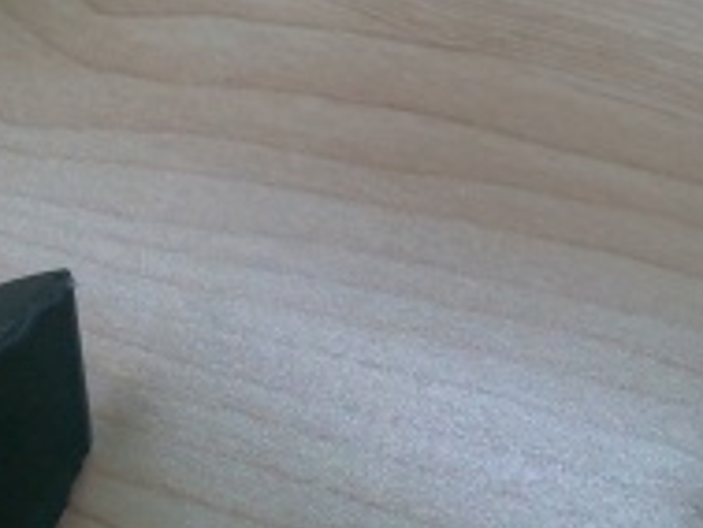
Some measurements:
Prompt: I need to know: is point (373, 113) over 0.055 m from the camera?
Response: Yes

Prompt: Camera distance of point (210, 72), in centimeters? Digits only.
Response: 12.6

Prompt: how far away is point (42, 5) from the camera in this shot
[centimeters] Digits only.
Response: 13.4

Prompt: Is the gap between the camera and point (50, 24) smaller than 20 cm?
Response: Yes

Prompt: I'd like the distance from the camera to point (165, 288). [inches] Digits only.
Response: 4.3

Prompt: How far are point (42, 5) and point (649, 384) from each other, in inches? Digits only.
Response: 4.3

